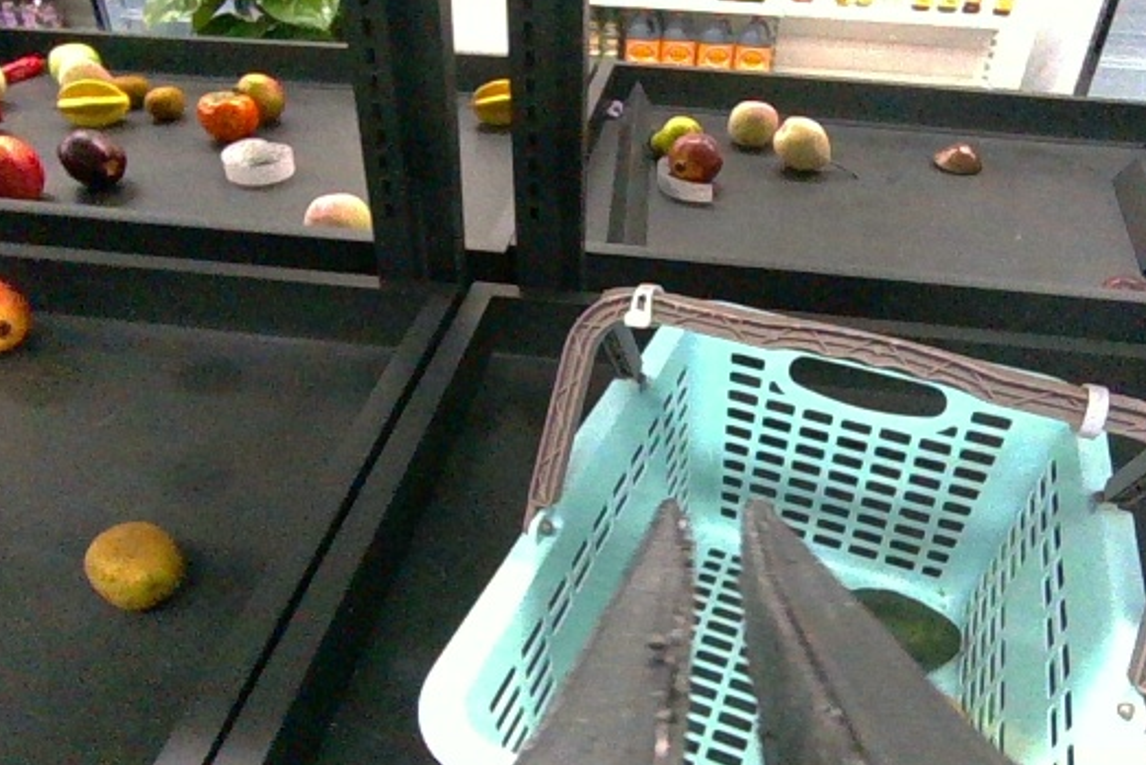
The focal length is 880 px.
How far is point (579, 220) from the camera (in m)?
0.902
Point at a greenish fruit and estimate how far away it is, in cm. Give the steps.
Location: (132, 564)
Edge pixels: (103, 533), (168, 598)
Apparent size = sqrt((168 - 103)**2 + (598 - 533)**2) = 92 px
Real size ~ 6.9 cm
Distance = focal length * real size / apparent size = 880 * 6.9 / 92 = 66.0 cm
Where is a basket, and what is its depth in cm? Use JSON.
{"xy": [881, 481], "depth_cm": 64.9}
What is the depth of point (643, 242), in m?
1.143
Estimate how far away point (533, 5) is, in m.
0.791
